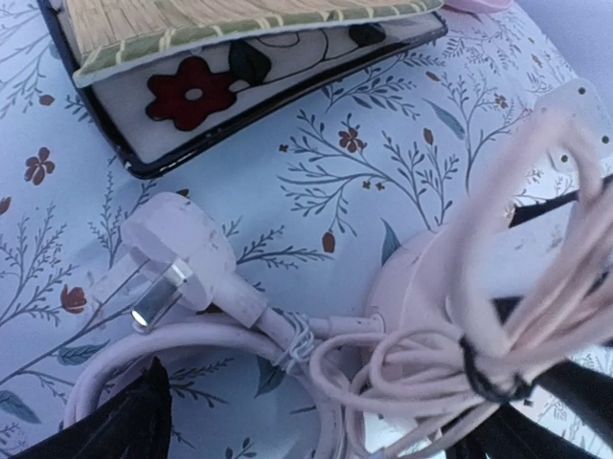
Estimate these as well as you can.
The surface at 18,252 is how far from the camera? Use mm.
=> 96 mm
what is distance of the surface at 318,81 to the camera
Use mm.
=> 130 mm
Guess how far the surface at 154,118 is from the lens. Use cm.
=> 11.1 cm
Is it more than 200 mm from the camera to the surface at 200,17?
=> No
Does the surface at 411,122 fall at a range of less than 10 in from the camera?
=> Yes
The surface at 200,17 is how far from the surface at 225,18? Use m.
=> 0.010 m
